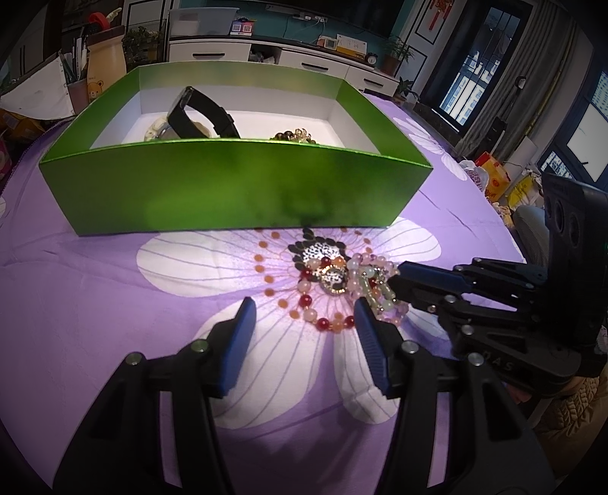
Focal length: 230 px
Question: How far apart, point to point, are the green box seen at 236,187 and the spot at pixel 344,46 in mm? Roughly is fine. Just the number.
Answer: 2301

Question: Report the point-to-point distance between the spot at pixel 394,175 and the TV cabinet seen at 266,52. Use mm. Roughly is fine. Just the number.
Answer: 1904

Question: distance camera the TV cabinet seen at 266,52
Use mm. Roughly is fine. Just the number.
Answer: 1364

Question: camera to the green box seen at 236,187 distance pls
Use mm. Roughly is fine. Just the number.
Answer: 130

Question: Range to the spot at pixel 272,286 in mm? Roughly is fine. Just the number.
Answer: 146

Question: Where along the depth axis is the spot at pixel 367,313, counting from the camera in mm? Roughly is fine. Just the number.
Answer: 108

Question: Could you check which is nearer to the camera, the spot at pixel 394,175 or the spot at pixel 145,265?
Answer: spot at pixel 145,265

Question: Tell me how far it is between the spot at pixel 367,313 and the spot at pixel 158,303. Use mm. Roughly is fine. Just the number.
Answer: 118

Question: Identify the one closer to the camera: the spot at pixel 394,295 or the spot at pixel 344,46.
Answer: spot at pixel 394,295

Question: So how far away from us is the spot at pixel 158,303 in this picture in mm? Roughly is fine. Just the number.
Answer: 117

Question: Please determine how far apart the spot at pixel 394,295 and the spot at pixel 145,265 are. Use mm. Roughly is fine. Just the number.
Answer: 170

